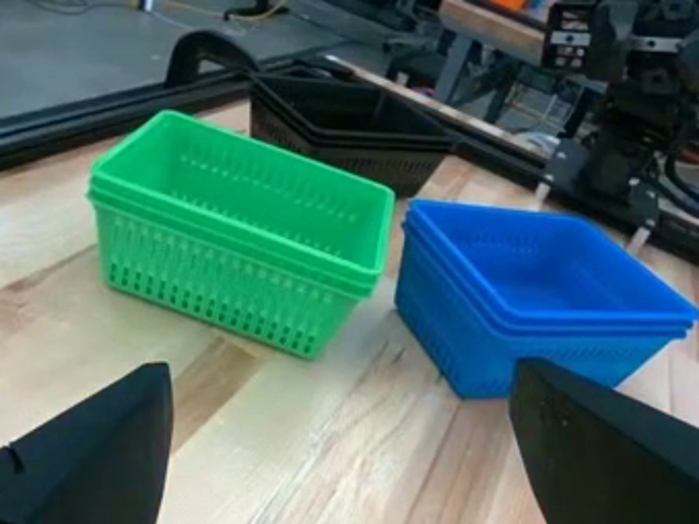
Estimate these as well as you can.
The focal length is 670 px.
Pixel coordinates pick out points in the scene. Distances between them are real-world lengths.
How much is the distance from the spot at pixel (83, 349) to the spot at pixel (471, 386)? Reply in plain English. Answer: Looks like 21.2 centimeters.
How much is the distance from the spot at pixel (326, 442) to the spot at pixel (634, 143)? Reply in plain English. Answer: Looks like 53.6 centimeters.
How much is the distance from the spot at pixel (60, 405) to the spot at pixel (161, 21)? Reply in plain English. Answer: Looks like 411.6 centimeters.
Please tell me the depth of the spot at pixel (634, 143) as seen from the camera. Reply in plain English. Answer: Approximately 71.4 centimeters.
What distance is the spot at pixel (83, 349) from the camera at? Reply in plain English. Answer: The camera is 31.4 centimeters from the spot at pixel (83, 349).
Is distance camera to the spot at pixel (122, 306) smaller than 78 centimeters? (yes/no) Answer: yes
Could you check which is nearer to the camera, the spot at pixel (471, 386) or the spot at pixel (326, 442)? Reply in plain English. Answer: The spot at pixel (326, 442) is nearer.
